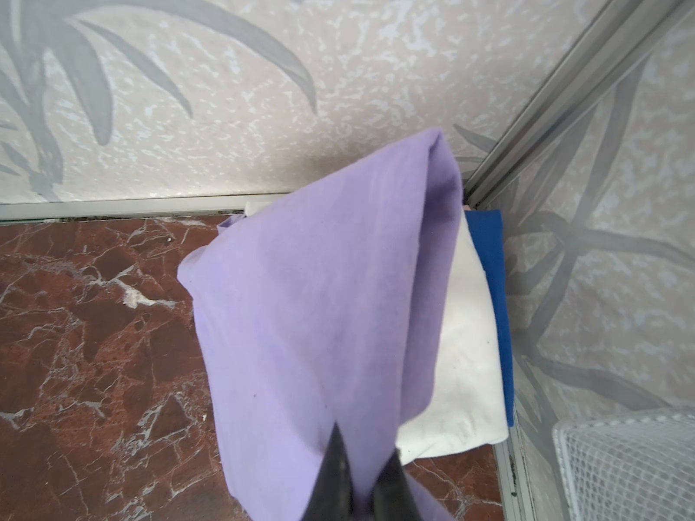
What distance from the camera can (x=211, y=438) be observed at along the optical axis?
342 millimetres

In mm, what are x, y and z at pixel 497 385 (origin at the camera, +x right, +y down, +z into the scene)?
(146, 114, 279)

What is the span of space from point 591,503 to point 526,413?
10.00 inches

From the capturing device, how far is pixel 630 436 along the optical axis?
0.169 meters

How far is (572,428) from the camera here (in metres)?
0.175

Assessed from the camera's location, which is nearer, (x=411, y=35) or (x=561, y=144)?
(x=411, y=35)

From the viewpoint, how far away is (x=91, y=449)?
335 mm

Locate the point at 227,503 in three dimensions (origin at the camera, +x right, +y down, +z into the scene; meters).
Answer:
(-0.131, 0.251, 0.326)

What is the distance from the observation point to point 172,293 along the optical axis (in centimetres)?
38.2

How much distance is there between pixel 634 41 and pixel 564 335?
254 mm

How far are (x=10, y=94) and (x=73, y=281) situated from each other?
0.202 m

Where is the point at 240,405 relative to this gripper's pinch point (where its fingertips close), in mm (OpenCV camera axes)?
(-67, 32, 87)

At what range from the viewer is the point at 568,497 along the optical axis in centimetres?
16.9

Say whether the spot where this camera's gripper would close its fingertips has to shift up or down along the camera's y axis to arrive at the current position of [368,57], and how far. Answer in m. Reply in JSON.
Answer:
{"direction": "up", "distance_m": 0.216}

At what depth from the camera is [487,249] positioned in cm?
32.6

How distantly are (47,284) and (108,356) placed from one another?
0.121 meters

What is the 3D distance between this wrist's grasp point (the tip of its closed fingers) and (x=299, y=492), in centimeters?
6.7

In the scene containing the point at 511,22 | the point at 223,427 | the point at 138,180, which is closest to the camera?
the point at 223,427

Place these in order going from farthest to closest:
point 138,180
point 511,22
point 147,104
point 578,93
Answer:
point 138,180 → point 147,104 → point 578,93 → point 511,22

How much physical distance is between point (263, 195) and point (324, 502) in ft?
1.362

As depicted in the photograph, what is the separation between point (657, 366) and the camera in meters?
0.224

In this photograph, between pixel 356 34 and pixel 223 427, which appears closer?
pixel 223 427

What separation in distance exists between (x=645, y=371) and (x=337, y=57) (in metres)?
0.359

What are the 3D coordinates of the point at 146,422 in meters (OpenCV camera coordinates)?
(-0.230, 0.174, 0.344)

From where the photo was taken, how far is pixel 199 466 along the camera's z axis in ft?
1.099

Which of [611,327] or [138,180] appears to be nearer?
[611,327]

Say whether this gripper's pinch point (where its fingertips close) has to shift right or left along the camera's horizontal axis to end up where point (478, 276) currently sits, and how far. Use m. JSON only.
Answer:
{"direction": "right", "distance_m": 0.133}
